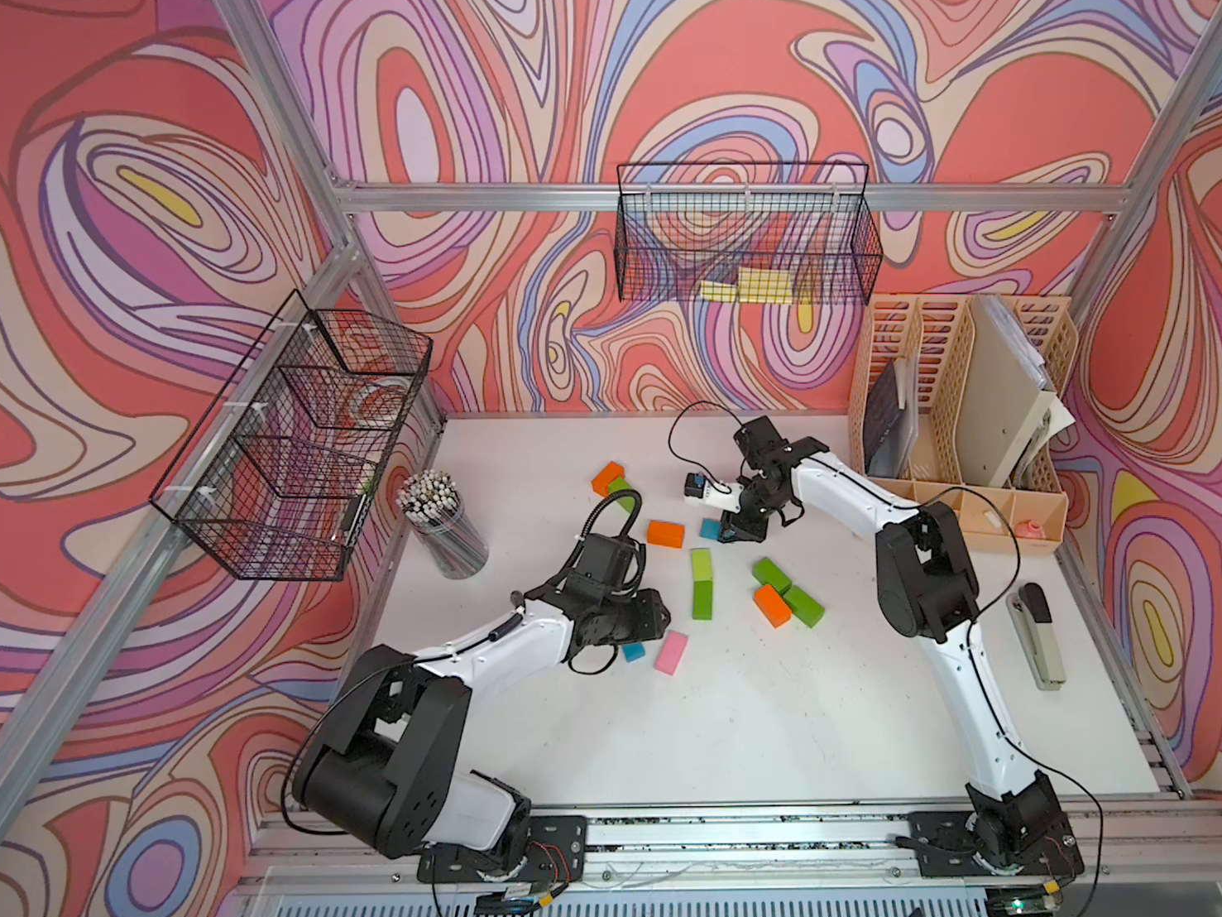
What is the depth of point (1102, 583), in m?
1.025
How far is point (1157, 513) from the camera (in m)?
0.886
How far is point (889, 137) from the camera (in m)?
0.882
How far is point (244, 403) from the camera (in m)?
0.716
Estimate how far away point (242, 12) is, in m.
0.717
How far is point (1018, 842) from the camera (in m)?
0.647
